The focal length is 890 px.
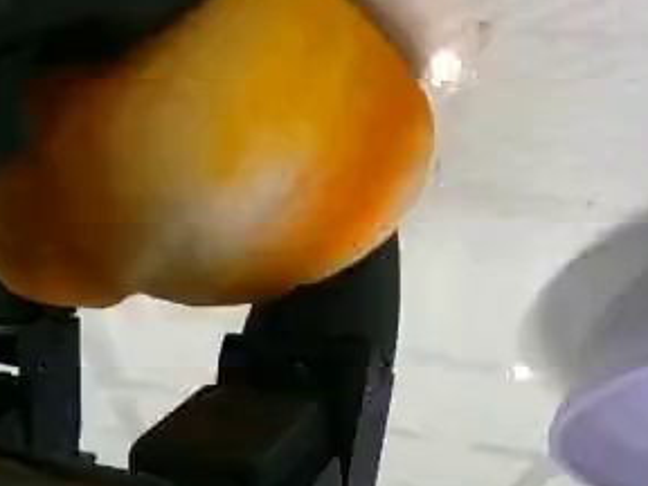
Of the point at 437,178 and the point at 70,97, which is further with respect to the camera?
the point at 437,178

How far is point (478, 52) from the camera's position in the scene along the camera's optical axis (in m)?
0.138

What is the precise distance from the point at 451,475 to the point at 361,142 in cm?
28.1

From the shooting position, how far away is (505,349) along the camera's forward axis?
0.240 m

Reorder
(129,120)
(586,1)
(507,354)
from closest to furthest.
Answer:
(129,120) < (586,1) < (507,354)

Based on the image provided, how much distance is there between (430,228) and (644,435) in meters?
0.105

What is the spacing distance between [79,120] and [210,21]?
18 mm

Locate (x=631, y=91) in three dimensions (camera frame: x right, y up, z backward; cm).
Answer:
(4.7, 2.3, -14.2)

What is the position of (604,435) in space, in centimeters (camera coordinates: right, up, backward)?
(7.3, -5.1, -23.4)

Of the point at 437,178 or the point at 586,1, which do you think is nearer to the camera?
the point at 586,1

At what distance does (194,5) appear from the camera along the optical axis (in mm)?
96

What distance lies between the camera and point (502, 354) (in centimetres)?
24.3

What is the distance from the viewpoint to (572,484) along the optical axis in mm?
349

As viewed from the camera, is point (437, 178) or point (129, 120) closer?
point (129, 120)

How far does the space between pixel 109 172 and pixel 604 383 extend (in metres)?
0.118

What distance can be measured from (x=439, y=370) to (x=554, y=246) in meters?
0.084

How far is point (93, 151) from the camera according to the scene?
0.304ft

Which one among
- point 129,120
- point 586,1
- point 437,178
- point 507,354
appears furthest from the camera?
point 507,354

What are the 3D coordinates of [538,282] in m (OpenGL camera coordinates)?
(0.048, -0.009, -0.203)

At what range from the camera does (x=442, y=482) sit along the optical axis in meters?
0.377

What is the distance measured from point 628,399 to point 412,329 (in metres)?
0.057

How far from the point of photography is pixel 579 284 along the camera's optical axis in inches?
7.90

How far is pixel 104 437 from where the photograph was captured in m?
0.397
